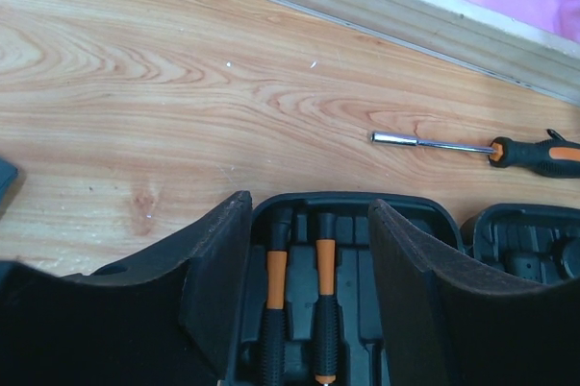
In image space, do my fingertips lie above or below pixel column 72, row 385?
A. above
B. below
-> A
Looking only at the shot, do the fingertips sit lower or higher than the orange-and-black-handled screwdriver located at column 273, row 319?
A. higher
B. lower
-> A
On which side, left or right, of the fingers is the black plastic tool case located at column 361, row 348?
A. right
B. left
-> A
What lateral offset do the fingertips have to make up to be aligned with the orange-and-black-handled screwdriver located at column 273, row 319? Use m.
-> Left 0.019m
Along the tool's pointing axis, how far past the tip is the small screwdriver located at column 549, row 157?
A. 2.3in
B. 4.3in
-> B
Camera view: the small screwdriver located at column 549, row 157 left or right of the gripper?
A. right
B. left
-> A
